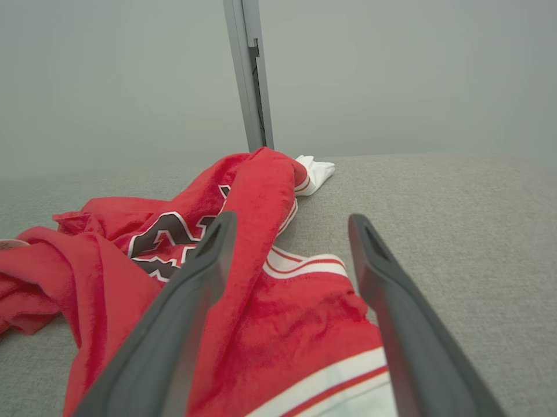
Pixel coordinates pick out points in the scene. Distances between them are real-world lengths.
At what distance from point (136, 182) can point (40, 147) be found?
1.942ft

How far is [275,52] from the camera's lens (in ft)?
1.903

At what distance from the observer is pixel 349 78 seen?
58.8cm

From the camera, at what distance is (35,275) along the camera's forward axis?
17.6 cm

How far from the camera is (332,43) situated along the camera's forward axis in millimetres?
557

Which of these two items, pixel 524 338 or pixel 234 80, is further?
pixel 234 80

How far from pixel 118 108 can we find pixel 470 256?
0.759 metres

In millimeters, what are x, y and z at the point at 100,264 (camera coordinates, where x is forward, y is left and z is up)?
(188, 114, -36)

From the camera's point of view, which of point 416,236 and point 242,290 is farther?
point 416,236

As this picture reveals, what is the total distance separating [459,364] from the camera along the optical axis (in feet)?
0.182

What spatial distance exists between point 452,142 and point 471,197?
0.440 metres

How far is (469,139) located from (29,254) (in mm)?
771

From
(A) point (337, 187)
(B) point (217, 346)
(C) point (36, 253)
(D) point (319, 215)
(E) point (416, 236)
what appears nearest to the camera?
(B) point (217, 346)

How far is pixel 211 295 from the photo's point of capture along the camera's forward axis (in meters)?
0.083

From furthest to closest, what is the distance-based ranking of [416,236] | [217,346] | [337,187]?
1. [337,187]
2. [416,236]
3. [217,346]

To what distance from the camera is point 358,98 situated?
60.8 centimetres

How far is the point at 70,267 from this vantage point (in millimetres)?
188

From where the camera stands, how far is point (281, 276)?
0.191 m

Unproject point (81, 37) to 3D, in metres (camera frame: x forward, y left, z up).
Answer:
(0.605, 0.418, 0.363)

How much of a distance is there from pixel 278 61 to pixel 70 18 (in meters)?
0.439

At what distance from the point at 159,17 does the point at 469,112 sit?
2.240 ft

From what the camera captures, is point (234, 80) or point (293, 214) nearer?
point (293, 214)

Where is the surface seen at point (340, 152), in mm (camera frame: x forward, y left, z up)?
(683, -151, 137)
